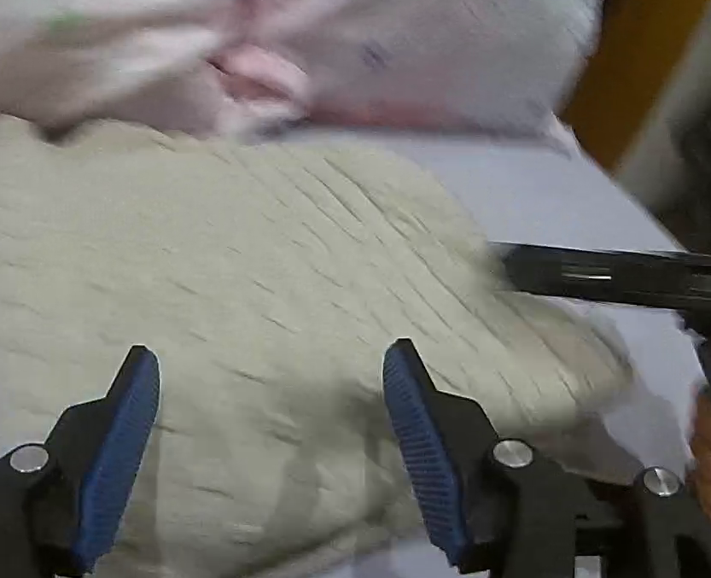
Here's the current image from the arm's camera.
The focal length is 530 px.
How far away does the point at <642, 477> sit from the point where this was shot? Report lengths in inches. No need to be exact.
3 in, roughly.
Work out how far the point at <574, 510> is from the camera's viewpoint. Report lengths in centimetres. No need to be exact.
About 7 cm from the camera.
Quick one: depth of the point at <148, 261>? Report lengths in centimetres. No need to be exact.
19 cm or so.
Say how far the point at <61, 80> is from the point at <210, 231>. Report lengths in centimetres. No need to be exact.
~14 cm
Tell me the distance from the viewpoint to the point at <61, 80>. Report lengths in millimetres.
Roughly 241 mm from the viewpoint.
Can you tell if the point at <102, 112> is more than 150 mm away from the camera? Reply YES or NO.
YES.
